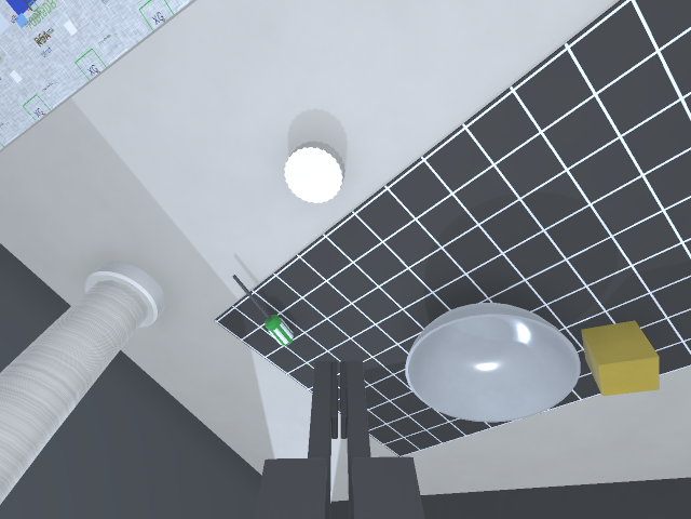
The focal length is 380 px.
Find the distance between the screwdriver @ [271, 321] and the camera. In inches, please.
~17.2 inches
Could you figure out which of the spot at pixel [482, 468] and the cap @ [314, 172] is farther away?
The spot at pixel [482, 468]
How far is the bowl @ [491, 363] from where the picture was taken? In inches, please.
~17.2 inches
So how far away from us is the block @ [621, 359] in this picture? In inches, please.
~13.9 inches
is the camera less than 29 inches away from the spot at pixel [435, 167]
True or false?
True
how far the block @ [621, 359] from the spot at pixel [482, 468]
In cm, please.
~33.1 centimeters
